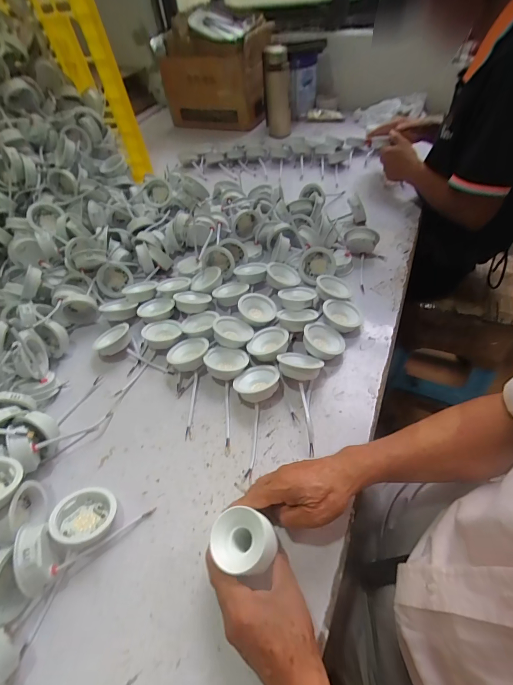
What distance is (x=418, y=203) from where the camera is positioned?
0.803m

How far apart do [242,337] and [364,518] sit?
0.332 metres

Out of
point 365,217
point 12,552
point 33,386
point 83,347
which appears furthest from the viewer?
point 365,217

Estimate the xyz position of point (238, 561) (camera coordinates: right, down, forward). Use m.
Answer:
(-0.017, 0.208, 0.312)

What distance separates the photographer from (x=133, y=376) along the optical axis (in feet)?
1.850

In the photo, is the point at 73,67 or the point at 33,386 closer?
the point at 33,386

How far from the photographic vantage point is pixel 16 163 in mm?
698

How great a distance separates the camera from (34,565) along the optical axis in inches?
13.64

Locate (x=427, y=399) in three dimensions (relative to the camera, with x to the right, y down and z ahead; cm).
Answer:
(60.4, 20.2, 116.3)

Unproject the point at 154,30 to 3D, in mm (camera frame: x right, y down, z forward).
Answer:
(-436, -1332, 1404)

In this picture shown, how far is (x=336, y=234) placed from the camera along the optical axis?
0.667 meters

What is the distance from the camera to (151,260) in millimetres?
711

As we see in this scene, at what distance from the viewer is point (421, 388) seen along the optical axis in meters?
1.152

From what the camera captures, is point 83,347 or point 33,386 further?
point 83,347

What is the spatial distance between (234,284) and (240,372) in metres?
0.227

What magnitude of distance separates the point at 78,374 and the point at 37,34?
919 mm

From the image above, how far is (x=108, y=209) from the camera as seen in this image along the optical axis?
74.3 cm

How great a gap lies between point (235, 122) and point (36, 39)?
0.653 meters

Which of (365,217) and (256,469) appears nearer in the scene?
(256,469)

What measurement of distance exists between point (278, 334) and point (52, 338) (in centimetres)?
42.4

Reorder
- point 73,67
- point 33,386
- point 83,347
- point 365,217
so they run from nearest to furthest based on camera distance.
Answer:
1. point 33,386
2. point 83,347
3. point 365,217
4. point 73,67

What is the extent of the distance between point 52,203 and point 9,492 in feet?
2.037

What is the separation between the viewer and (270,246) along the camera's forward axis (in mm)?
729
